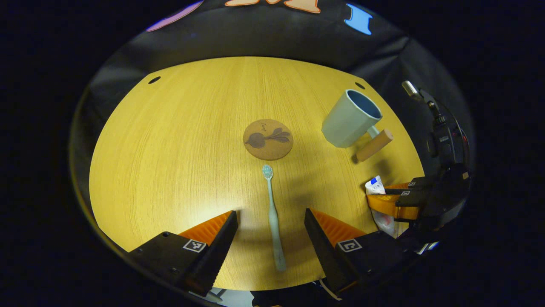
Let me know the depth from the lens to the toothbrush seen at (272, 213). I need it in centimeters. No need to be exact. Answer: 16 centimeters
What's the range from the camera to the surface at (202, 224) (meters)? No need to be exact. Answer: 0.10 meters
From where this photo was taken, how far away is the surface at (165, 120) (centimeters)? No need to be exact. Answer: 21 centimeters
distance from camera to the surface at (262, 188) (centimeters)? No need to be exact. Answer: 18 centimeters
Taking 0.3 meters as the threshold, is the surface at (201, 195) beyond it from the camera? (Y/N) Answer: N
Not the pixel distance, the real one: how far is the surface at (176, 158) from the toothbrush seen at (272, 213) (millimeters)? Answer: 174 millimeters
